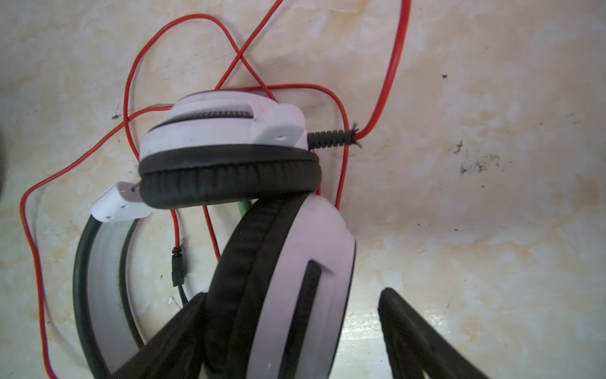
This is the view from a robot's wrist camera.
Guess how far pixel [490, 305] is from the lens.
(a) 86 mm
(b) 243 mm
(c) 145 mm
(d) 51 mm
c
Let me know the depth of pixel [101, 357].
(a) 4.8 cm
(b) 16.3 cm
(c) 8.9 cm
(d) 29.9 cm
b
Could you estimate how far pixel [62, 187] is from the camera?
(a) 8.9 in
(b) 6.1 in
a
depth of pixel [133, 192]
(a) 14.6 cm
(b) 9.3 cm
a
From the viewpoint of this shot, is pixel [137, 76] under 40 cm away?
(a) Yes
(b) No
a
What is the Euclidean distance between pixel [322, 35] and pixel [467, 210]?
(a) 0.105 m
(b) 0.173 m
b
